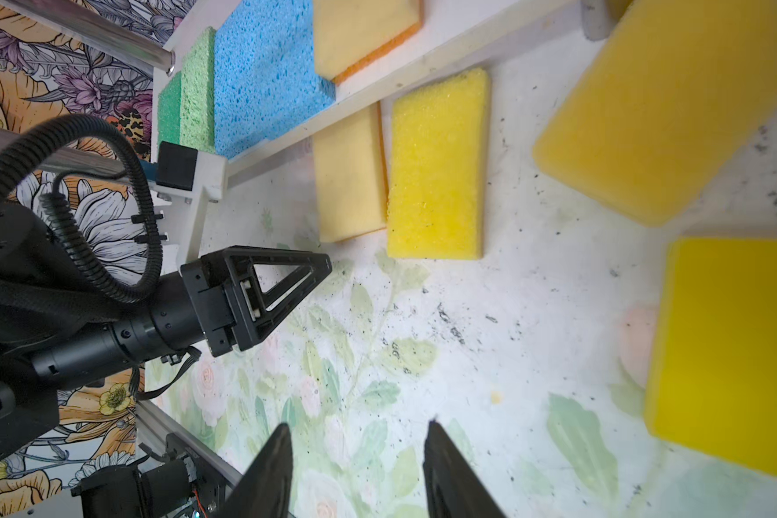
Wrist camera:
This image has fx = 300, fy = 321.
**Question:** For a robot that picked up the pale yellow sponge at (440, 117), which way would it carry it to reach the golden yellow sponge at (695, 399), left or right in the frame?
Options: left | right
**Answer:** right

**Question:** To land on the golden yellow sponge at (695, 399), should the pale yellow sponge at (440, 117) move up or down on screen?
Options: up | down
**Answer:** down

**Question:** Looking at the golden yellow sponge at (695, 399), would the pale yellow sponge at (440, 117) have to come closer to the camera or go farther from it to end up there?
Options: closer | farther
**Answer:** closer

